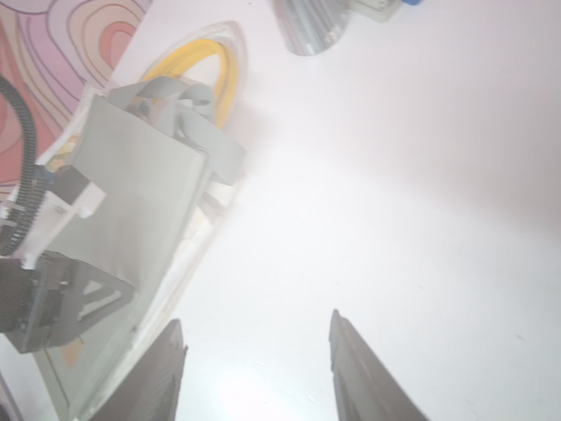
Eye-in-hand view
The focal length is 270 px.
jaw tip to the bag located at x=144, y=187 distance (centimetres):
28.1
